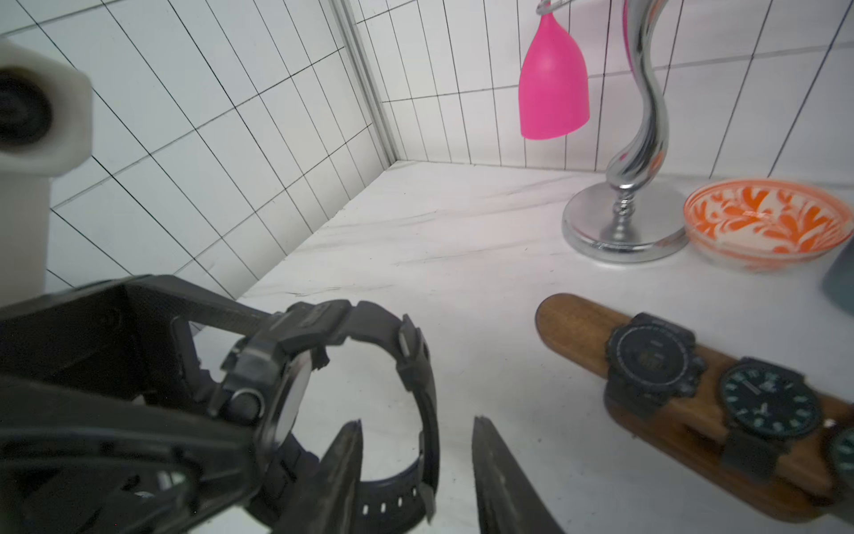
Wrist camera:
Gripper needs to go left or right to reach the watch at pixel column 656, row 368? Answer in a sentence. -> The side of the gripper that the watch at pixel column 656, row 368 is on is the right.
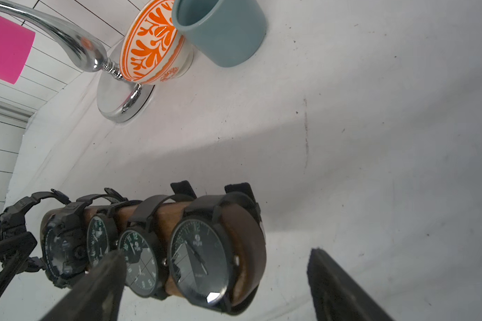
Gripper needs to go left or right to reach the orange-and-white patterned bowl at pixel column 144, row 60? Answer in a sentence. -> The side of the gripper that the orange-and-white patterned bowl at pixel column 144, row 60 is on is the left.
